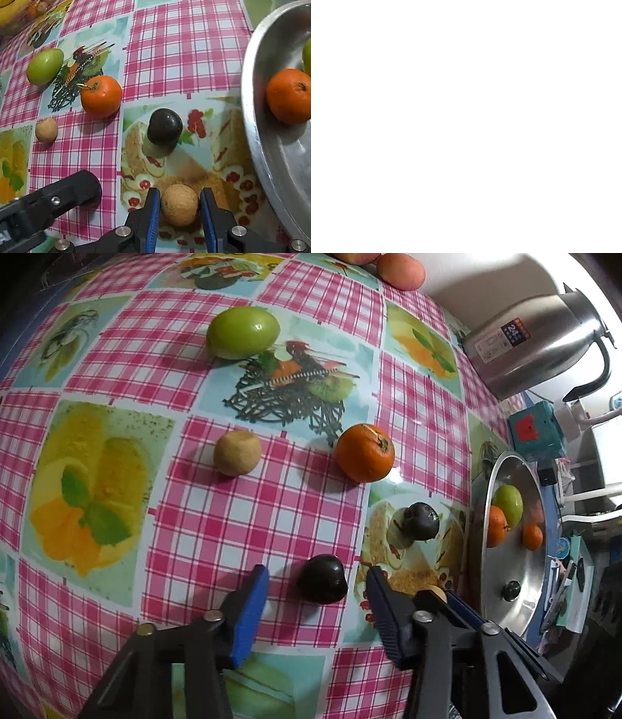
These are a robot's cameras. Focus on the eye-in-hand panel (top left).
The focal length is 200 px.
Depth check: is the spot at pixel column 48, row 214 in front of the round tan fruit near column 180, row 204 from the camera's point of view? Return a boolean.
True

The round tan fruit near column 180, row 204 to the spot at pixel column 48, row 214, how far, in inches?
2.9 in.

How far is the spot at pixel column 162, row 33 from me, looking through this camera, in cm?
18.7 cm.

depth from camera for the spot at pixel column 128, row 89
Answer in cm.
18.0 cm.

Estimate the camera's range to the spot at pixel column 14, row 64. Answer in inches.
11.5 in.

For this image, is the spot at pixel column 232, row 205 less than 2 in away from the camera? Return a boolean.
False

